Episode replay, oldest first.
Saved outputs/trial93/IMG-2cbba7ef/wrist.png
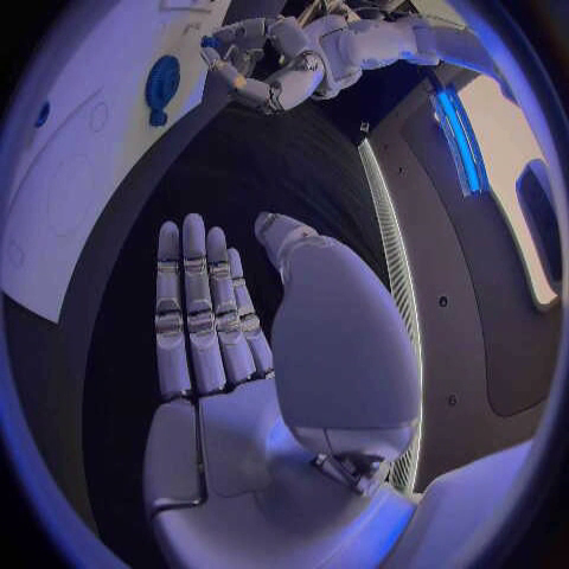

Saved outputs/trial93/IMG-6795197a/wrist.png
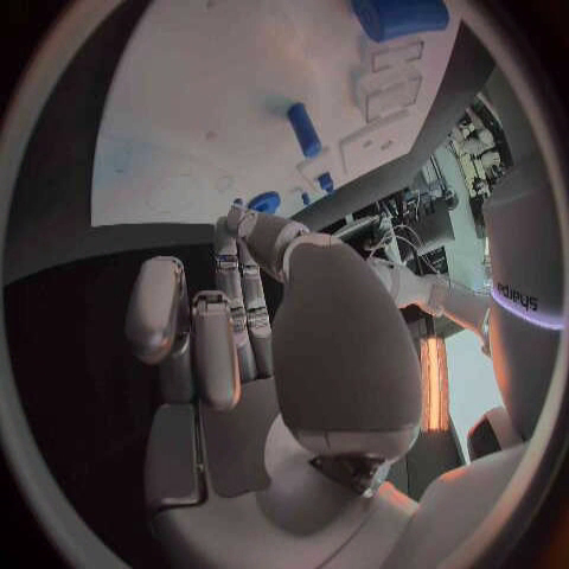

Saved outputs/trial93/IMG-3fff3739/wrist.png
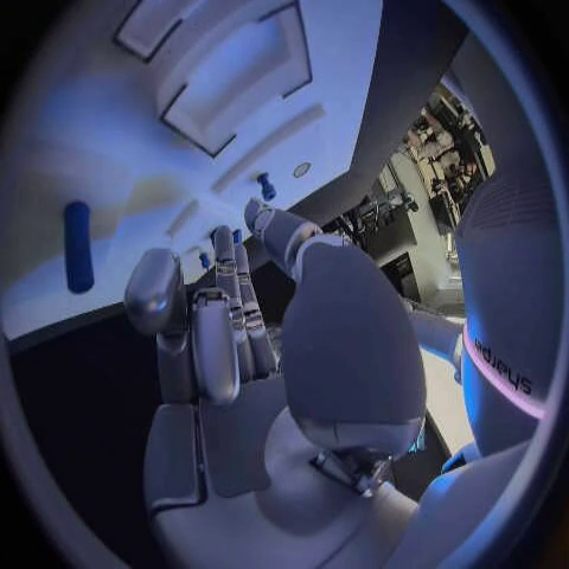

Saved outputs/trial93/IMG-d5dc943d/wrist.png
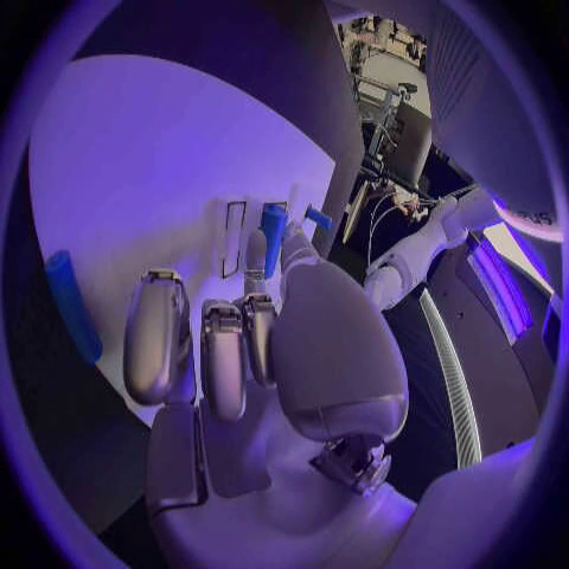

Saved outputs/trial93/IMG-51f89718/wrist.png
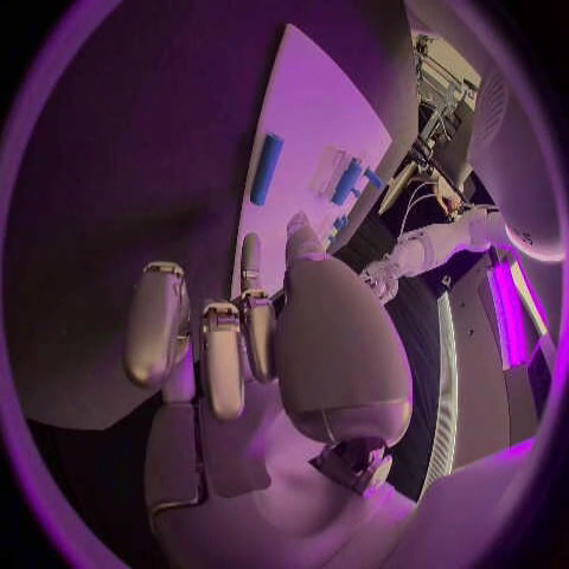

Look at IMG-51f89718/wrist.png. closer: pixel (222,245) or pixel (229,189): pixel (229,189)
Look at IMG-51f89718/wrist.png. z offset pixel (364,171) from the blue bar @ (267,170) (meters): 0.16
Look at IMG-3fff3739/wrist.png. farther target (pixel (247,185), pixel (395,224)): pixel (395,224)
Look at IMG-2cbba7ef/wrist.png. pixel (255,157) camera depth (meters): 0.87
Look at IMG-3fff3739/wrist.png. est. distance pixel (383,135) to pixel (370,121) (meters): 0.07
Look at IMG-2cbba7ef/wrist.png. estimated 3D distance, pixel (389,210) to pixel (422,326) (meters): 1.20
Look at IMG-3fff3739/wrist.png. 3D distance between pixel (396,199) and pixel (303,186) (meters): 1.50
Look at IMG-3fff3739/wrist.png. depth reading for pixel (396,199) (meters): 1.17
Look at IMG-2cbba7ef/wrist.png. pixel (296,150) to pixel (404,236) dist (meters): 1.38
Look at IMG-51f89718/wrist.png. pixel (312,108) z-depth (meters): 0.11
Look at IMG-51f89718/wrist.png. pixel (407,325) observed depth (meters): 1.34
